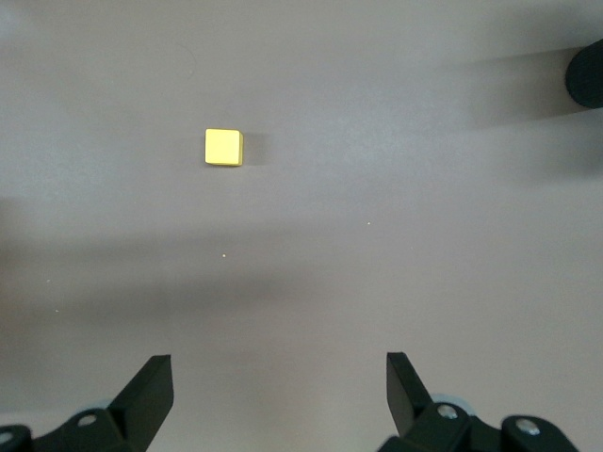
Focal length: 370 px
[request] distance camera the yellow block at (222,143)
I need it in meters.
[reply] It's 0.540 m away.
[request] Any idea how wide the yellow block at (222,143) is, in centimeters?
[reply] The yellow block at (222,143): about 5.5 cm.
